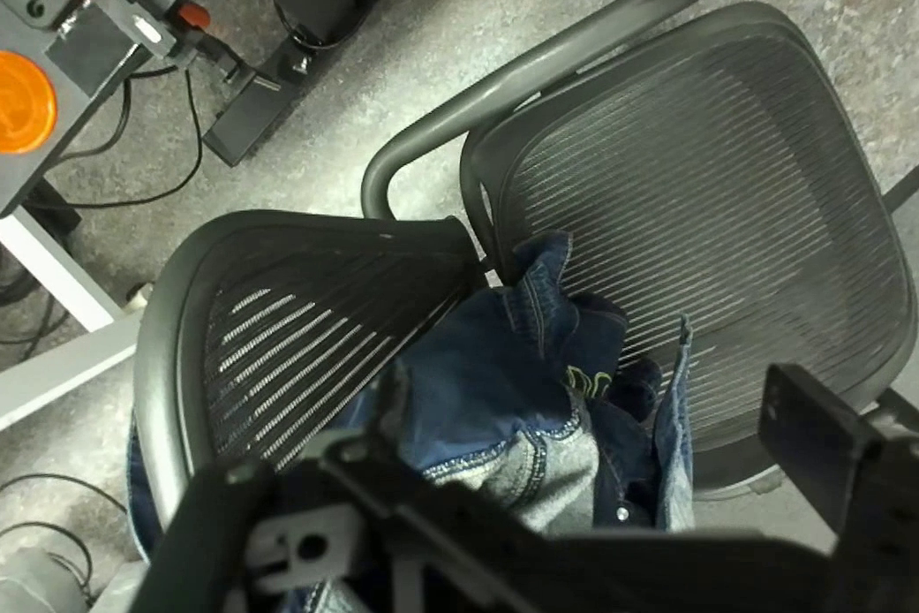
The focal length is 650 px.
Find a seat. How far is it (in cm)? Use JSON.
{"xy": [671, 148], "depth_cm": 77.6}
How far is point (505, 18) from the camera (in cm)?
113.6
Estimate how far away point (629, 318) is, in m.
0.819
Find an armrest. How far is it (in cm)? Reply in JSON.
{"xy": [612, 16], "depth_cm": 50.1}
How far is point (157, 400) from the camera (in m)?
0.291
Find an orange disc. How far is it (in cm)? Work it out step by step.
Location: (3, 98)
Opposite edges: (4, 51), (4, 152)
Size in pixels = 152 - 51 = 101 px
Actual size ≈ 6.8 cm
Depth = focal length × actual size / size in pixels = 650 × 6.8 / 101 = 43.8 cm
